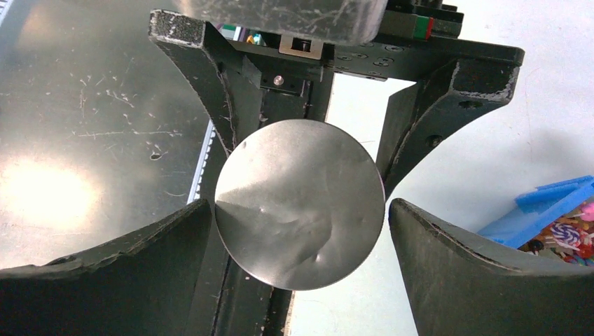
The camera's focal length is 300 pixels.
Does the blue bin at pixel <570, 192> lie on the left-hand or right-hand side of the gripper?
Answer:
right
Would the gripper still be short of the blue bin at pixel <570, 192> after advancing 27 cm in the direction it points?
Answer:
no
